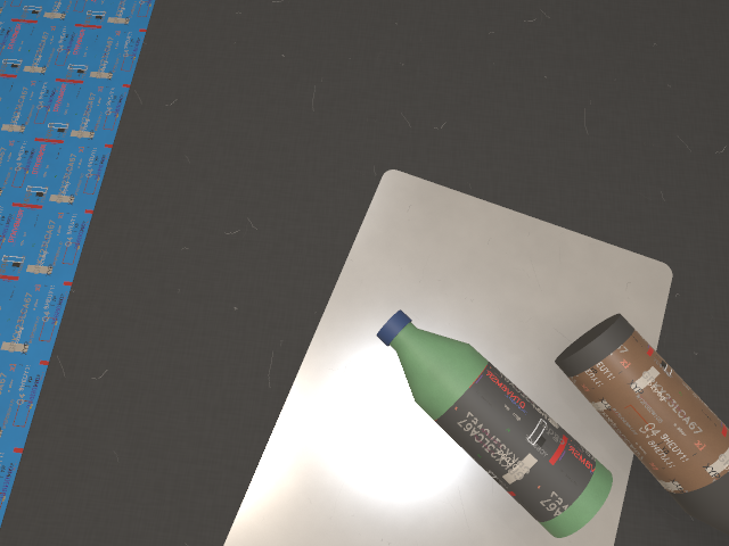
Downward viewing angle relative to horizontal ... 73°
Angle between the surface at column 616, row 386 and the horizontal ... 38°
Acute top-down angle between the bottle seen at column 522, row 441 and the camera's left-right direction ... 44°
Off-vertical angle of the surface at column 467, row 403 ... 74°
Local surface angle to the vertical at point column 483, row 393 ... 81°
